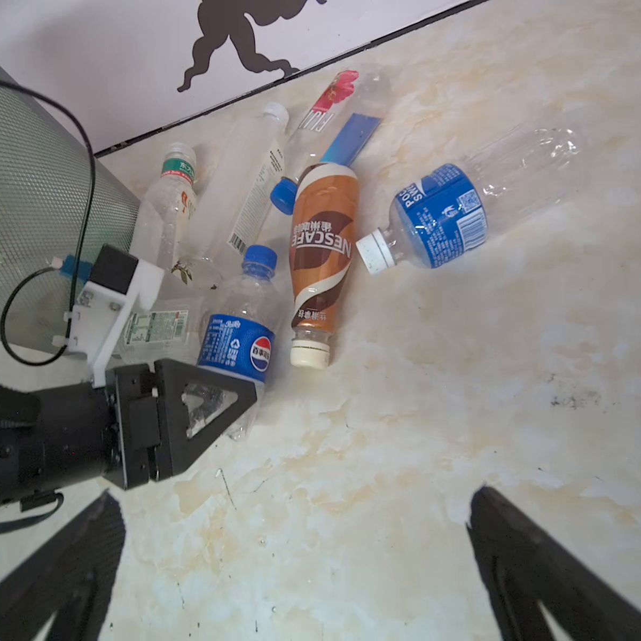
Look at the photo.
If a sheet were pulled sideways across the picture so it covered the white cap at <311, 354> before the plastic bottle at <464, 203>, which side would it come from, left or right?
left
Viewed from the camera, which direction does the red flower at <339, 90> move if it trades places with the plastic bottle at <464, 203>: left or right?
right
